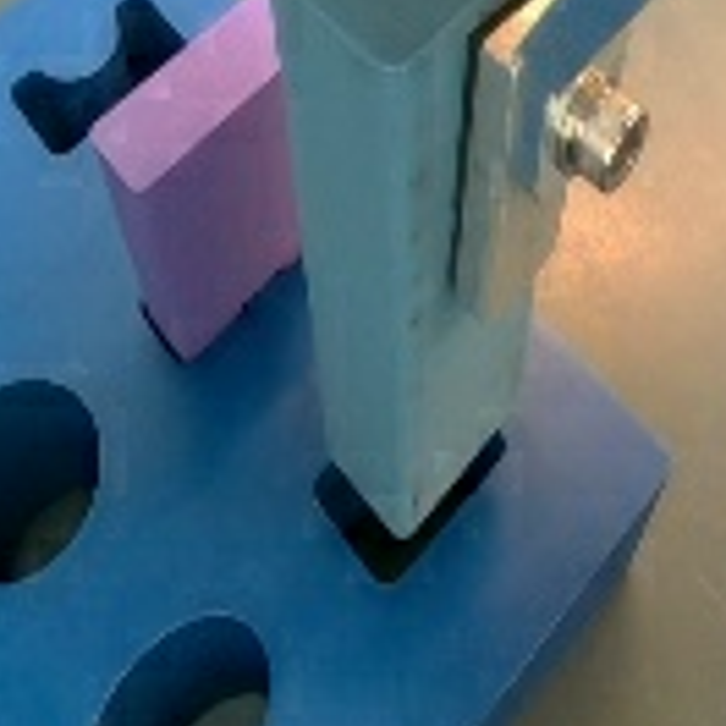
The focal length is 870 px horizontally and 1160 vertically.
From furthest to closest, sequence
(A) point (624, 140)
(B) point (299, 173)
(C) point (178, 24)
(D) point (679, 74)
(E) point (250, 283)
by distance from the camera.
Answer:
(D) point (679, 74)
(C) point (178, 24)
(E) point (250, 283)
(B) point (299, 173)
(A) point (624, 140)

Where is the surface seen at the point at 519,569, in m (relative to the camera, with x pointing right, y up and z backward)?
(0.037, -0.037, -0.203)

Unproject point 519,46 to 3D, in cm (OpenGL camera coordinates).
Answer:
(2.0, 3.1, -11.2)

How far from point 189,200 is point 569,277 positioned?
147 millimetres

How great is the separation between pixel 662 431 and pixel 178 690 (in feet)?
0.52

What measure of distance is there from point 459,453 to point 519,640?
35mm

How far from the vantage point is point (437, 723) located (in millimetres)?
190

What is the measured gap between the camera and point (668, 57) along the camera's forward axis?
1.101 ft

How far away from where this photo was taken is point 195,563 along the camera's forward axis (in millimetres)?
207

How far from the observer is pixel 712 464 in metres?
0.27

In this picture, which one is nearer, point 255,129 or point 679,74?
point 255,129

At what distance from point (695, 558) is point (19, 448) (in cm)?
19.8

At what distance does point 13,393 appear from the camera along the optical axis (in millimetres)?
231

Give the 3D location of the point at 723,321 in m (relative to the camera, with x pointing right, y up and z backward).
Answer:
(0.121, 0.010, -0.286)

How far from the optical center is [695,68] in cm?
33.3

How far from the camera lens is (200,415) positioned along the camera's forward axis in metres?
0.22

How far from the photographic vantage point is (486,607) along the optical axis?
200 mm

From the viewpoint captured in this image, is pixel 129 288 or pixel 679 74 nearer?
pixel 129 288

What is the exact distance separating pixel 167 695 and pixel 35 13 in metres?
0.17

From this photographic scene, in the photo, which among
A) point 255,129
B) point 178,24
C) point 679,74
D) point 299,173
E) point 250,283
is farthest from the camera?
point 679,74

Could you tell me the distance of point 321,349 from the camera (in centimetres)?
17.9
